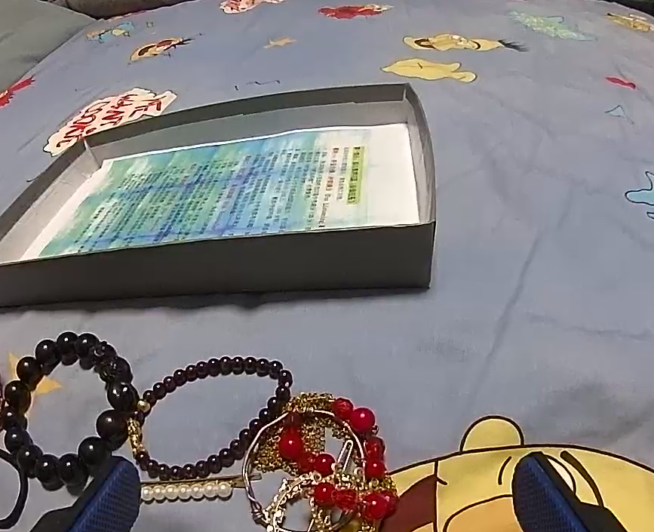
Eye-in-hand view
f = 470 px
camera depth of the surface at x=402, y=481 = 0.15 m
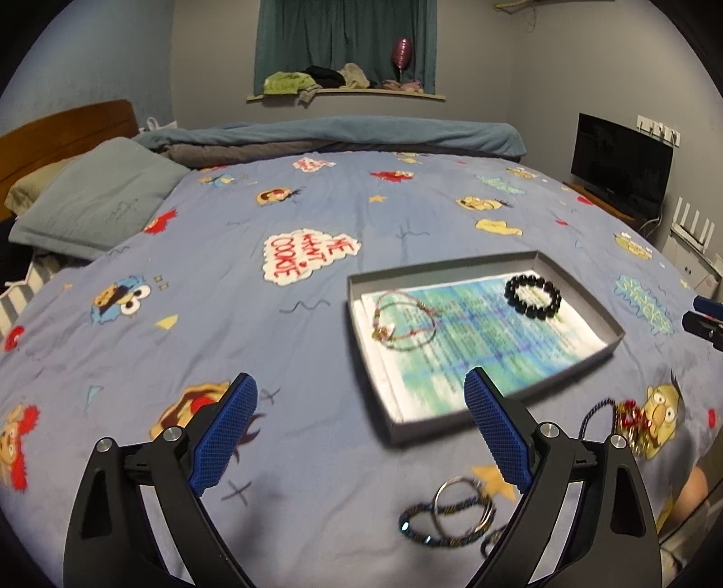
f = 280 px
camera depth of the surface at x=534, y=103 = 1.52 m
